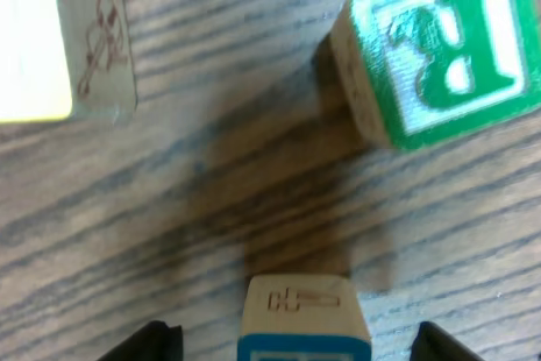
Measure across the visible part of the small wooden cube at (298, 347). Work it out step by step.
True size ≈ 2.8 cm
Edges: (239, 347), (370, 347)
Apparent size = 370 - 239 = 131 px
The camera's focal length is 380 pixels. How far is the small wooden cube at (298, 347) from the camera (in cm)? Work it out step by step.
Distance from the camera = focal length * true size / apparent size = 380 * 2.8 / 131 = 8.1 cm
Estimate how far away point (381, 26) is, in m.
0.064
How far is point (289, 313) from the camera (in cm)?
8.9
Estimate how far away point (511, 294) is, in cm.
10.9
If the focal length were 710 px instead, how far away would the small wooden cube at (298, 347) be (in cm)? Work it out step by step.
Distance from the camera = focal length * true size / apparent size = 710 * 2.8 / 131 = 15.2 cm
